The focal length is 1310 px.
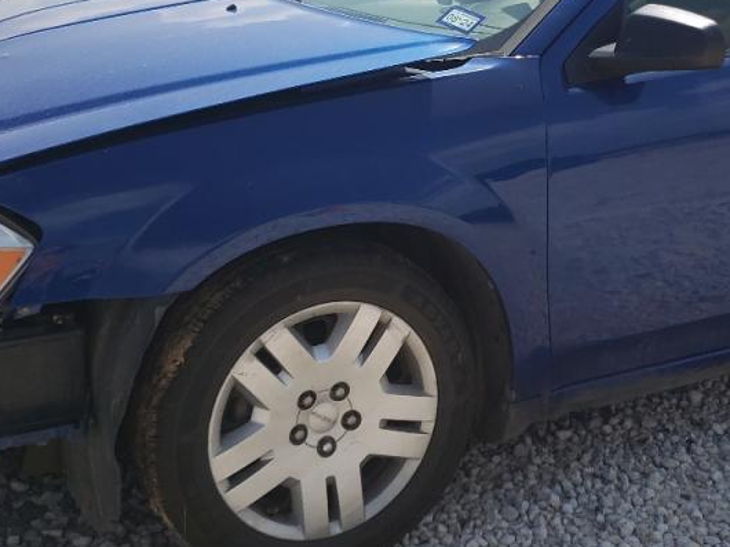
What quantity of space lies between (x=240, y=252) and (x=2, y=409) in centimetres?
57

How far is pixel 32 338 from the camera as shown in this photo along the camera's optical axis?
9.12ft

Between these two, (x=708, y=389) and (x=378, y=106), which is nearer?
(x=378, y=106)

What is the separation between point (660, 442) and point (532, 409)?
64 centimetres

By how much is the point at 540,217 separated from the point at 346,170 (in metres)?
0.49

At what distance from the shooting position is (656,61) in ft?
9.62

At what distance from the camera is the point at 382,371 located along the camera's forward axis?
299 centimetres

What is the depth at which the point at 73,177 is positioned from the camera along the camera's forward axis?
2.73 m

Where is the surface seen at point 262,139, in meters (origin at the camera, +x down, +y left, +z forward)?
(-0.29, 0.22, 2.83)

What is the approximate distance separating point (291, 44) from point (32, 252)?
85 centimetres

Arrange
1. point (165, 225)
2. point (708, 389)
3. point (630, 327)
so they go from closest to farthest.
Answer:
point (165, 225), point (630, 327), point (708, 389)

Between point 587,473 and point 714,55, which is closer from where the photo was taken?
point 714,55

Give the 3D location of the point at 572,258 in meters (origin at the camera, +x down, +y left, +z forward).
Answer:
(-0.03, -0.49, 3.10)

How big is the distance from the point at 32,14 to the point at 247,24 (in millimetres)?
810

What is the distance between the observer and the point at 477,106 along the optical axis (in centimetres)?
296

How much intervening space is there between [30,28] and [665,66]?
1.78 meters

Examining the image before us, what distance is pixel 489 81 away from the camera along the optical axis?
2.98m

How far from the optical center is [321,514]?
120 inches

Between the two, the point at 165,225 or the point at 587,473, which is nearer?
the point at 165,225

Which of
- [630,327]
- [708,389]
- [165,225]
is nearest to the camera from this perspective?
[165,225]

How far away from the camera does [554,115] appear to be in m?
3.01

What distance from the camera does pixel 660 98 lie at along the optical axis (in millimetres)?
3108

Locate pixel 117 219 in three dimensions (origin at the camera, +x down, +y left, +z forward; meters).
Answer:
(-0.11, 0.49, 2.73)
